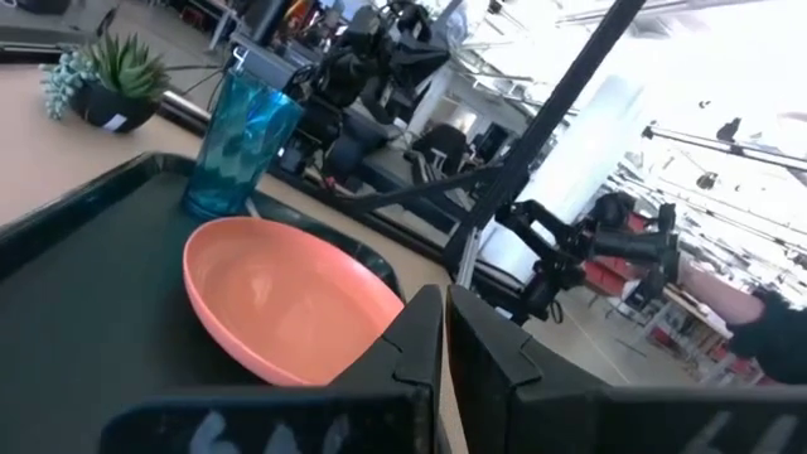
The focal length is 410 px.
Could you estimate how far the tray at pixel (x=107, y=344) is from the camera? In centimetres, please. 28.0 cm
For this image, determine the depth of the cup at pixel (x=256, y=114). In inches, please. 18.5 in
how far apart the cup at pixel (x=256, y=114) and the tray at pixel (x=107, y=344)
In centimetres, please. 28.8 cm
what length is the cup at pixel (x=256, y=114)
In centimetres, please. 18.0 cm
